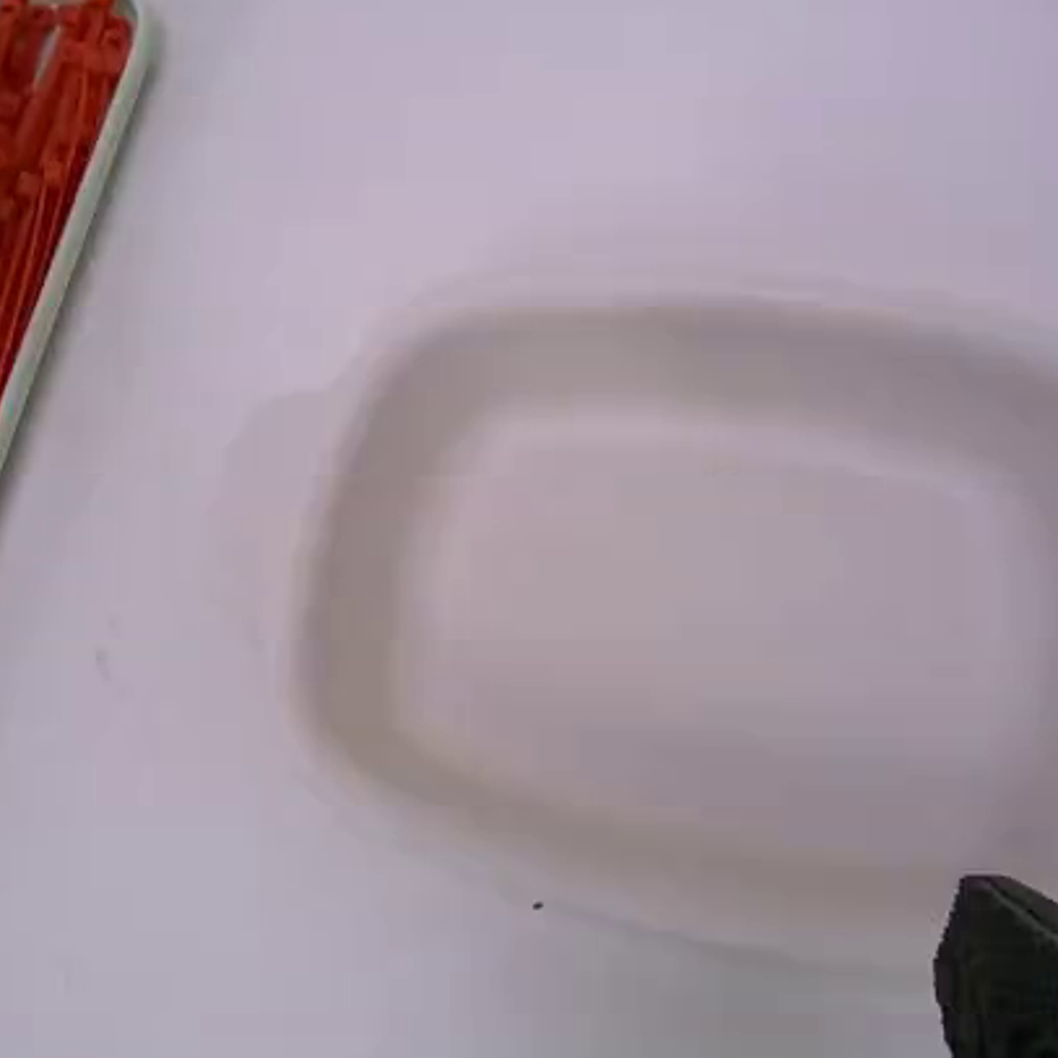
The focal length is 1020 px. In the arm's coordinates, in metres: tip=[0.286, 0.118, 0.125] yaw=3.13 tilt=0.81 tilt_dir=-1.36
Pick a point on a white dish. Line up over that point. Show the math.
White dish: pixel (742, 622)
Spot straight below the gripper: (605, 930)
Gap right in the picture ≈ 0.034 m
Gap up in the picture ≈ 0.072 m
Picture right, in the arm's axes = (cos(yaw), sin(yaw)) = (cos(3.13), sin(3.13)) = (-1.000, 0.012)
Picture up, in the arm's axes = (-sin(yaw), cos(yaw)) = (-0.012, -1.000)
Move = gap right × picture right + gap up × picture up = 0.034 × (-1.000, 0.012) + 0.072 × (-0.012, -1.000) = (-0.035, -0.072) m
Goal = tip + move = (0.286, 0.118) + (-0.035, -0.072) = (0.251, 0.046) m
Distance to move = √((-0.035)² + (-0.072)²) = 0.080 m
Already lined up (within 0.02 m)? 0.080 ≥ 0.02, so no
